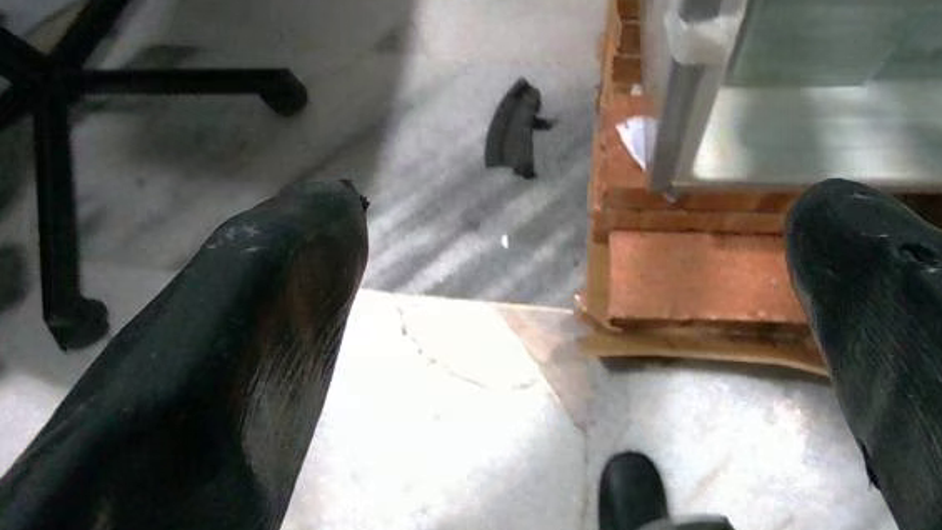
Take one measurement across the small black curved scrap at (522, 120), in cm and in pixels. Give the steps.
Physical size ≈ 11.0 cm
Endpoints: (506, 167), (534, 86)
Apparent size = √((534 − 506)² + (167 − 86)²) = 86 px
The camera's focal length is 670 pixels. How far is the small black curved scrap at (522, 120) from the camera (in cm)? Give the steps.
Depth = focal length × physical size / apparent size = 670 × 11.0 / 86 = 85.7 cm
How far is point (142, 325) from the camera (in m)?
0.062
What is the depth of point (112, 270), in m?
0.816
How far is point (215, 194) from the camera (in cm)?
84.5
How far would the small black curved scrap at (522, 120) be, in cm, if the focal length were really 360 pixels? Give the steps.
Depth = focal length × physical size / apparent size = 360 × 11.0 / 86 = 46.0 cm
